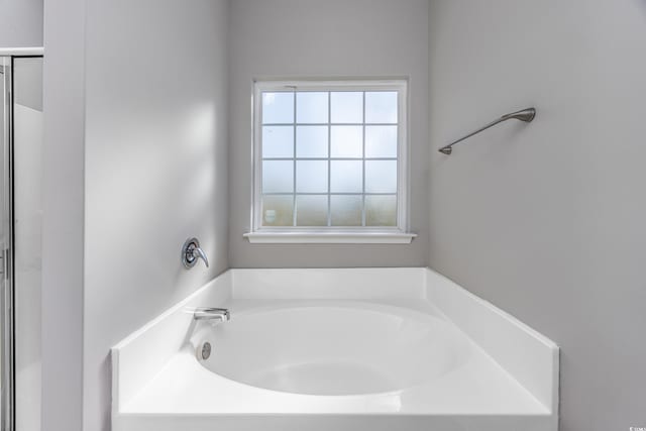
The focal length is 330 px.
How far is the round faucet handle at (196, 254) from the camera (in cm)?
137.3
